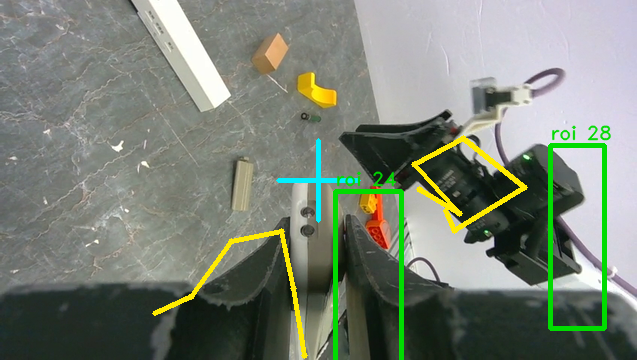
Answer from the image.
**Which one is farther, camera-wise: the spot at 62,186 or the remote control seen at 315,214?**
spot at 62,186

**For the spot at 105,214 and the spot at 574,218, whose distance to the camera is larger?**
spot at 574,218

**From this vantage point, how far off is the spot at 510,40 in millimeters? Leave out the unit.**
639

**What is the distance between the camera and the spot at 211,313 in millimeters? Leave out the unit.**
43

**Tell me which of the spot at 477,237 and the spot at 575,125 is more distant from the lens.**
spot at 575,125

